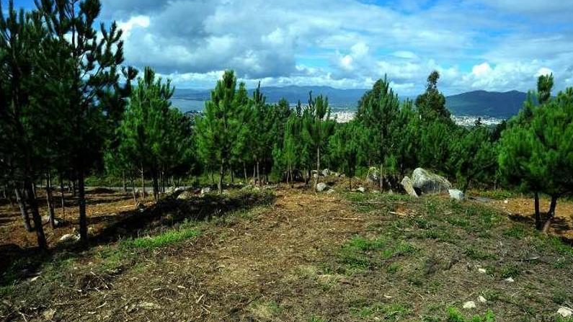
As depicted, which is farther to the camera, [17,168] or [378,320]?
[17,168]

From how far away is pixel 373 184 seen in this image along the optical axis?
40.3 metres

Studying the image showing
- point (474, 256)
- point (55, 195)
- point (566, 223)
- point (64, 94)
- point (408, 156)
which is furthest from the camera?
point (55, 195)

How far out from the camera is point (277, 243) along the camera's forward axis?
1127 centimetres

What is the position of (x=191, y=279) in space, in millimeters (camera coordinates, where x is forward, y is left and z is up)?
(8703, 2282, -2854)

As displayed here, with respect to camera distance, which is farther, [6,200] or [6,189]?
[6,200]

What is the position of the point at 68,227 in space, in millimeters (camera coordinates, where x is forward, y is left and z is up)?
(20322, 12221, -3727)

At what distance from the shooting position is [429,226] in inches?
511

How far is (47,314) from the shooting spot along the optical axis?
717cm

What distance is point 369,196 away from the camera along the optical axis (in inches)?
731

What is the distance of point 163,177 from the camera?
38.7 m

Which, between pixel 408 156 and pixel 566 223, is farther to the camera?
pixel 408 156

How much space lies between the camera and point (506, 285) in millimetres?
8666

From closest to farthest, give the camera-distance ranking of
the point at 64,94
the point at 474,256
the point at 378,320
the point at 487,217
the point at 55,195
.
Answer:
the point at 378,320
the point at 474,256
the point at 64,94
the point at 487,217
the point at 55,195

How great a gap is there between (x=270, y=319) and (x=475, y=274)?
557 centimetres

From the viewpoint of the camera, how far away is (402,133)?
1107 inches

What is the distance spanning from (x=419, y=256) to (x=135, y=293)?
7.30 meters

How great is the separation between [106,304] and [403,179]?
29.6 metres

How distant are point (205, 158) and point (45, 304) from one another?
16.2m

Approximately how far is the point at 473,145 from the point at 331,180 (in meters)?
17.9

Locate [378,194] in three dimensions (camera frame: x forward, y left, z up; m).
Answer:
(20.57, -5.19, -1.87)

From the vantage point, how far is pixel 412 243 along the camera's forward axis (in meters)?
11.0

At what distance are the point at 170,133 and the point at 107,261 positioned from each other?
12.6 meters
